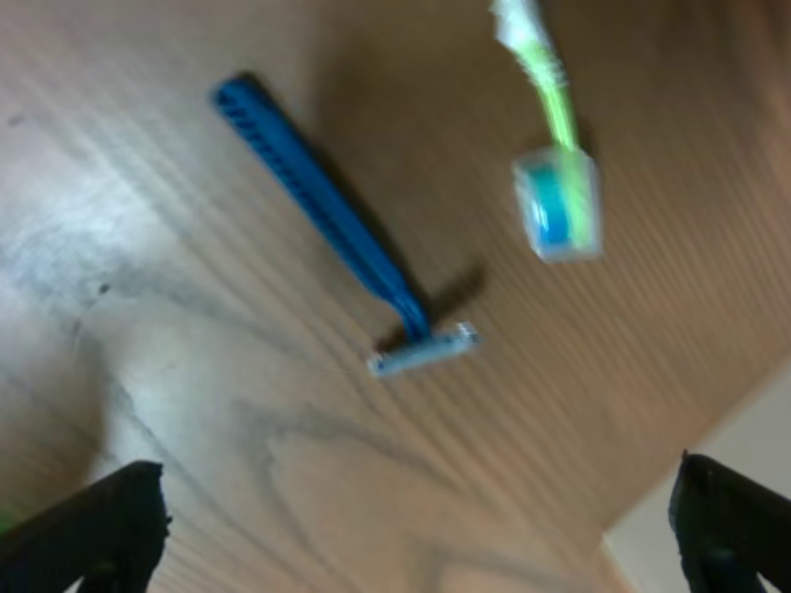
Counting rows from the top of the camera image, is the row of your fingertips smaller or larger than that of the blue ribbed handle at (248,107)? Larger
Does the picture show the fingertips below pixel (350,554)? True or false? False
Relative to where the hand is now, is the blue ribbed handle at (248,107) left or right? Left
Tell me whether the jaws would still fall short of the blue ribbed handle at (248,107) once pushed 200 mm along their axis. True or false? False
